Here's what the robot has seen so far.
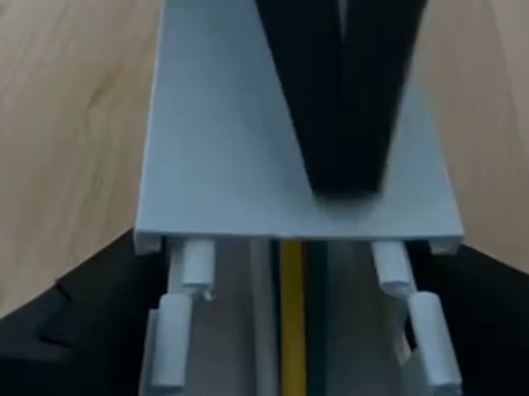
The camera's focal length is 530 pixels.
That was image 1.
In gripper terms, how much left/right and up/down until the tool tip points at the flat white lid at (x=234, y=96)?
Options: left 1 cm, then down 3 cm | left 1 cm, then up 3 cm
left 1 cm, then up 3 cm
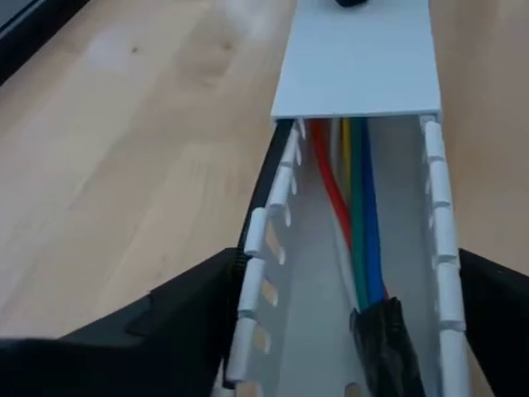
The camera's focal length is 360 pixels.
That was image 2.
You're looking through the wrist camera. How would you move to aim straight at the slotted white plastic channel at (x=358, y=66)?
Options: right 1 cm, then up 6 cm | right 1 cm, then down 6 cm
right 1 cm, then up 6 cm
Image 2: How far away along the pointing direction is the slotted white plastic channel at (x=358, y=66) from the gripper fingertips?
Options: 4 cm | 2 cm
4 cm
